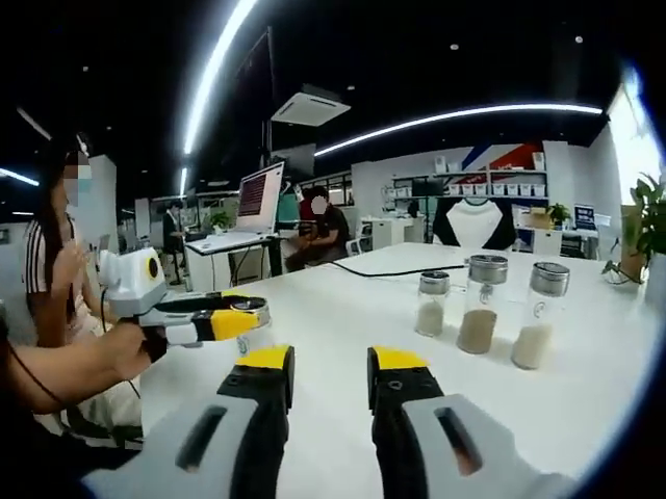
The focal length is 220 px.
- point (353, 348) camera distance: 28.2 cm
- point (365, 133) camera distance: 403.1 cm
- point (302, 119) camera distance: 314.5 cm
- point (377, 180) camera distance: 564.9 cm
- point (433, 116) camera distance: 301.8 cm
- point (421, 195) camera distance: 358.4 cm
